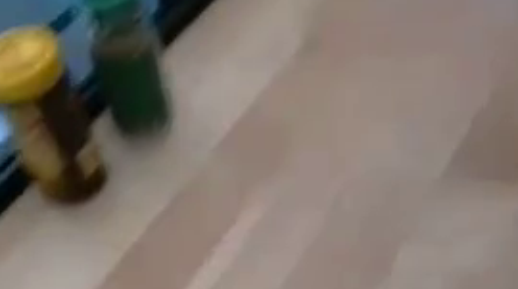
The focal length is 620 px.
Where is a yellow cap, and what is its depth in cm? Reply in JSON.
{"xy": [16, 66], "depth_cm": 34.5}
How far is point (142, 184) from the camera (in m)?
0.421
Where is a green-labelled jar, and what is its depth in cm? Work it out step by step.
Position in the image: (131, 87)
Edges: (92, 61), (159, 46)
Size in the image = √((159 − 92)² + (61 − 46)²) = 69 px
Physical size ≈ 4.5 cm
Distance = focal length × physical size ÷ size in the image = 620 × 4.5 ÷ 69 = 40.4 cm
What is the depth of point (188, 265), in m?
0.374
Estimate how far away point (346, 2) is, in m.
0.510
